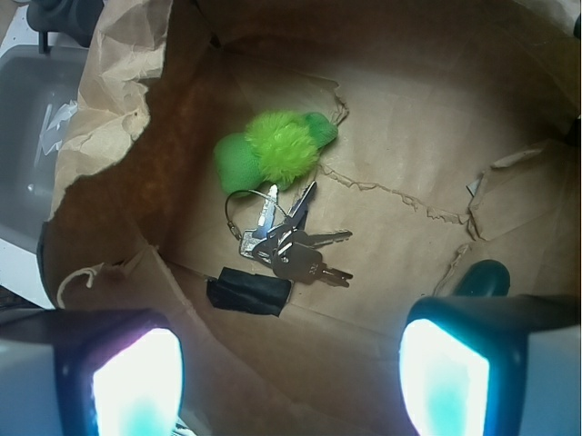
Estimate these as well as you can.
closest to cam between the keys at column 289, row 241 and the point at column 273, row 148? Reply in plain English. Comparing how far the keys at column 289, row 241 and the point at column 273, row 148 are from the camera, the nearer is the point at column 273, row 148.
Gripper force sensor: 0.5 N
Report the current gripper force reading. 0.5 N
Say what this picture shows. It shows a robot gripper's view into a brown paper bag holding a set of keys and a few green and black items.
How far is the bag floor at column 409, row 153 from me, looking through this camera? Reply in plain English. Relative to the camera, the bag floor at column 409, row 153 sits at a depth of 19.0 cm.
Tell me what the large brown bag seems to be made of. Brown paper
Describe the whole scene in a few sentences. The camera looks down into an open brown paper bag with creased, torn-looking seams. Inside are a bunch of keys on a ring, a green object with a fuzzy lime-green middle, a small black item and a dark green rounded object. Two glowing gripper fingers show at the bottom corners, and a grey bin is partly visible at the upper left.
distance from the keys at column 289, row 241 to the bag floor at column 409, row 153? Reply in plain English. The direct distance between the keys at column 289, row 241 and the bag floor at column 409, row 153 works out to 9.6 cm.
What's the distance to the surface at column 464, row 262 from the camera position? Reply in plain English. Along the camera's viewing axis, the surface at column 464, row 262 is 18.7 cm out.
